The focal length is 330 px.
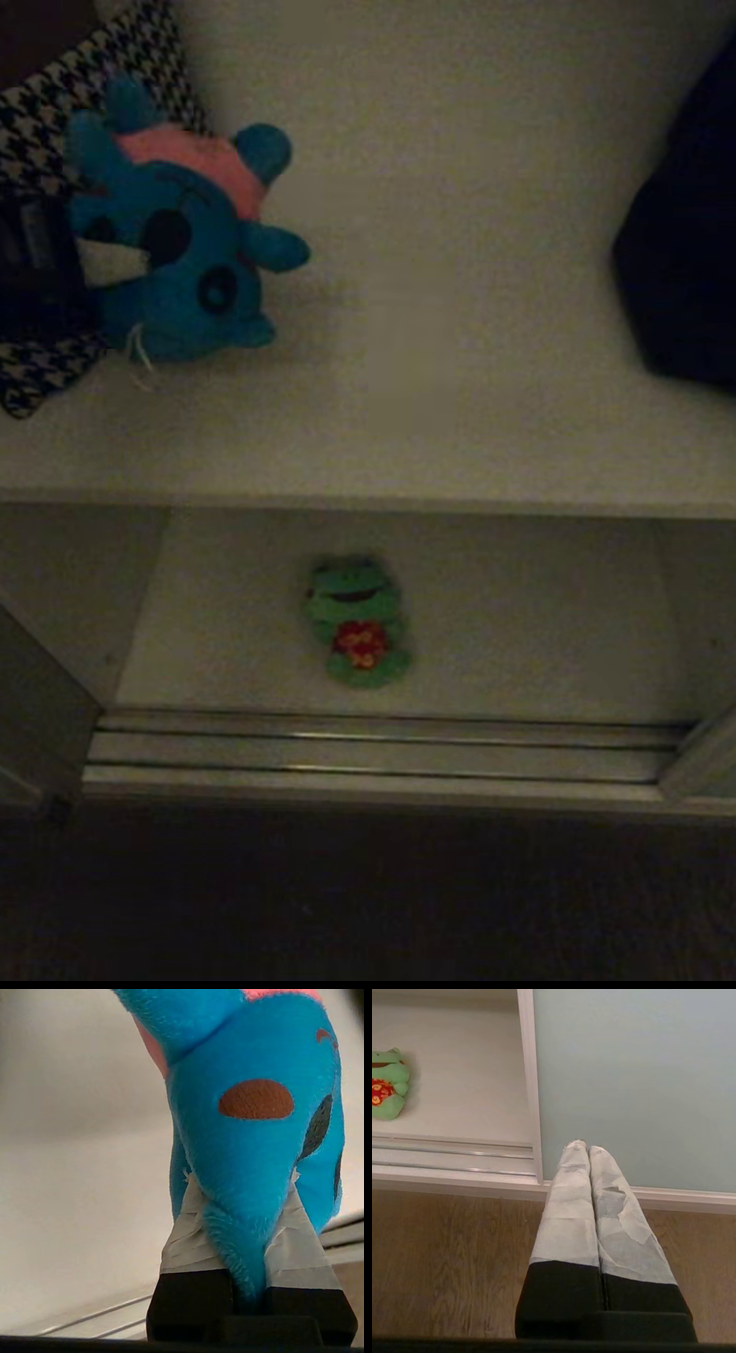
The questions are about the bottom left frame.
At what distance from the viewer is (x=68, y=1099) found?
297 millimetres

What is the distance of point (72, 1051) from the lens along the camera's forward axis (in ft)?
1.045

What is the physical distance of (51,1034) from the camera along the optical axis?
0.320 metres

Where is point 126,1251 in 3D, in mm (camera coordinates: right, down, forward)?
(-43, 63, 258)

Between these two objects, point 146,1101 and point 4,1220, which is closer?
point 4,1220

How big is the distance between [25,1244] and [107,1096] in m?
0.146

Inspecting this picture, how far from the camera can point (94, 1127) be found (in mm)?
293

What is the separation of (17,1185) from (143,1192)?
0.312 feet

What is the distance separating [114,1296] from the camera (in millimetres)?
244

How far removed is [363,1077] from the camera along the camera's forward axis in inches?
16.61

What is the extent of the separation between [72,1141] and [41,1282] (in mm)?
114

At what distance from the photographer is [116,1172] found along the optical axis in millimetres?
282

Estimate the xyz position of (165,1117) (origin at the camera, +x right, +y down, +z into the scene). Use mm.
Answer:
(-15, -51, 315)

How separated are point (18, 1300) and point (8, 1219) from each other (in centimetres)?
5.8

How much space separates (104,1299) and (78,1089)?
18.2cm

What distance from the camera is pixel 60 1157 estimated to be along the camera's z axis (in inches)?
10.79

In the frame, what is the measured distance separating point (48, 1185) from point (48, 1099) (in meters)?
0.079

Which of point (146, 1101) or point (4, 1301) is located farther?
point (146, 1101)

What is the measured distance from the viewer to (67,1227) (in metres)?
0.254

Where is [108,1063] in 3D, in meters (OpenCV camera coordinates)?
(-0.071, -0.105, 0.324)
